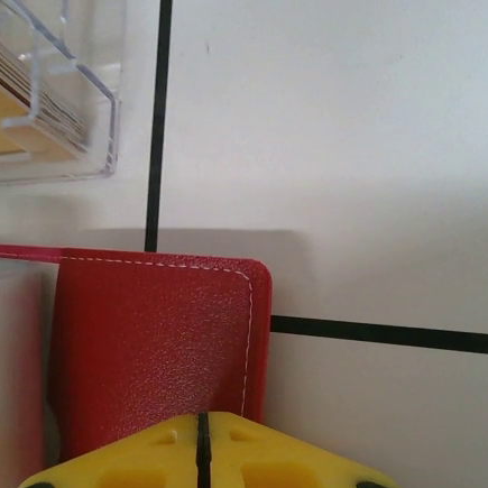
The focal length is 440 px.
Input: aim check on the red cover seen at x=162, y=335, tolerance 3 centimetres
[1] No
[2] Yes
Output: 2
Input: Please report the distance between the lens and the red cover.
[1] 22 centimetres
[2] 5 centimetres
[3] 10 centimetres
[4] 49 centimetres
Output: 3
